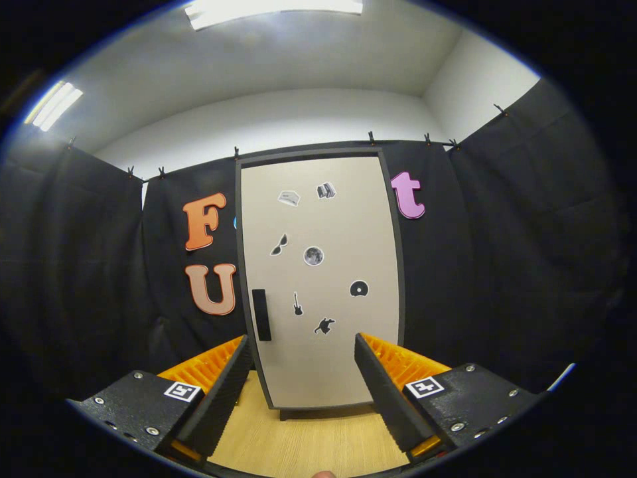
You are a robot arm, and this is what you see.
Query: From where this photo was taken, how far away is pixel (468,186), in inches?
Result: 37.2 in
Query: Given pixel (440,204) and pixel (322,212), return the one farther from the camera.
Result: pixel (440,204)
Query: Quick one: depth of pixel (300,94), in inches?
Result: 51.3 in
